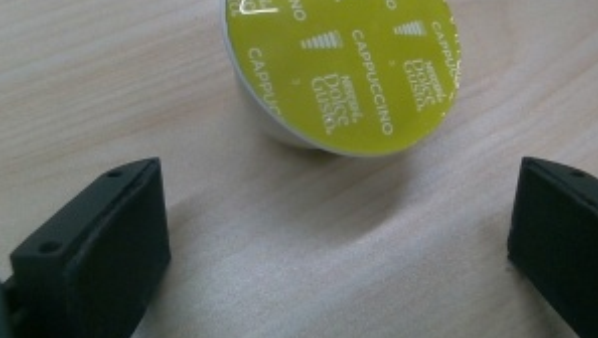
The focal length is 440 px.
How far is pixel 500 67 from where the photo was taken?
0.425ft

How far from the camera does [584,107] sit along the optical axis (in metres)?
0.124

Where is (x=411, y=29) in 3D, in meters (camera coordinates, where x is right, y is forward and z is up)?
(0.024, 0.091, 0.029)

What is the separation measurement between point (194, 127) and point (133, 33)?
41mm

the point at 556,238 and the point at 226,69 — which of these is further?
the point at 226,69

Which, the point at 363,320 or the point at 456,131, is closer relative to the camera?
the point at 363,320

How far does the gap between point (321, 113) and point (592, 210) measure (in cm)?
4.7

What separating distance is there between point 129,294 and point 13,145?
6.9 cm

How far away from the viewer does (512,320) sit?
9.8cm

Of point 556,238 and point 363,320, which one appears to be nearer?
point 556,238

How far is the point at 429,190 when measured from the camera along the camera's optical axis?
11.2 cm

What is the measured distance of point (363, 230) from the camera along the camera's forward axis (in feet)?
0.351

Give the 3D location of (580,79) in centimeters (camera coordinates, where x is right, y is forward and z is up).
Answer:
(8.3, 12.8, 2.7)

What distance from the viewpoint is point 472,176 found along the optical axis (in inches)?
4.48

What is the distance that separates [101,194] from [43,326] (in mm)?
23

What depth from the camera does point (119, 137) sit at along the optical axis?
0.118m

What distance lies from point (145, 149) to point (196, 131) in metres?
0.014

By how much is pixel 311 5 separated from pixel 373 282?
0.063 metres

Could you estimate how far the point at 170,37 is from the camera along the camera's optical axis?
0.439ft

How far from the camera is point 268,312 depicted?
9.8 cm

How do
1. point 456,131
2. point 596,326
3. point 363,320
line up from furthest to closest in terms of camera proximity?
point 456,131 > point 363,320 > point 596,326

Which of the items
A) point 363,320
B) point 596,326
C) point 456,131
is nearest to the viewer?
point 596,326

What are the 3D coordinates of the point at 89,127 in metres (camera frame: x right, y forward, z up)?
(-0.058, 0.119, 0.011)
